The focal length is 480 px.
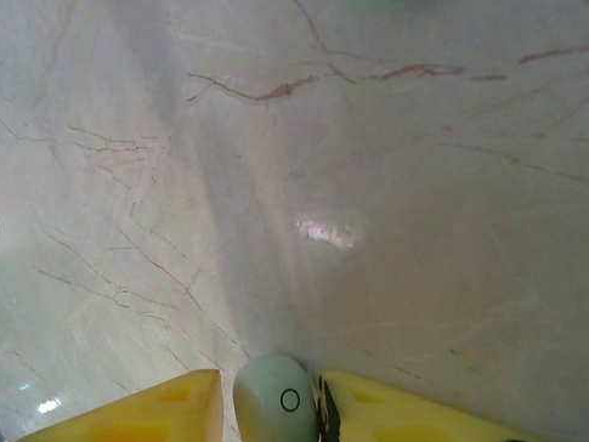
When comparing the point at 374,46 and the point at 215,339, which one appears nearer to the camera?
the point at 374,46

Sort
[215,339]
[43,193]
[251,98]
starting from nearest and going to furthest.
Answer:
[251,98] → [215,339] → [43,193]

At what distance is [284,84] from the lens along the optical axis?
0.079 m

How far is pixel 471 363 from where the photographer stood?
0.240 ft

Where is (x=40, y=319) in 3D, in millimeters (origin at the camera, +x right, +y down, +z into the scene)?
(-101, 39, 183)

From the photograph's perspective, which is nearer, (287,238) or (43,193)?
(287,238)

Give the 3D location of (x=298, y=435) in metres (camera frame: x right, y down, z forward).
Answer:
(0.001, 0.039, 0.088)

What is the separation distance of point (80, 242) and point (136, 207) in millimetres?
37

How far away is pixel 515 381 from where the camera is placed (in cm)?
7.0

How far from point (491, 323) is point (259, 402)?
0.044m

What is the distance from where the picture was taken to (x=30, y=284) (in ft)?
0.587

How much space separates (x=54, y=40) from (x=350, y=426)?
11.4 centimetres

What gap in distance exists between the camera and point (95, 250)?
0.450ft

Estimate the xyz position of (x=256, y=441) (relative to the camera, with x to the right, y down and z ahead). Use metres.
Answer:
(-0.007, 0.041, 0.089)

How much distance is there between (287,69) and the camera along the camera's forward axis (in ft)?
0.254

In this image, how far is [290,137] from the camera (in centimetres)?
8.1

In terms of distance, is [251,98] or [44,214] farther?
[44,214]

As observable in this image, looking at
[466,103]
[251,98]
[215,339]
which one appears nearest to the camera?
[466,103]

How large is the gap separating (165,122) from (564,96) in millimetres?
74

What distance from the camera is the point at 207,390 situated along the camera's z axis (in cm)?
8.0

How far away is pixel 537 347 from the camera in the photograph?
0.218 feet

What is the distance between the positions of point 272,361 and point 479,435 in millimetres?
40
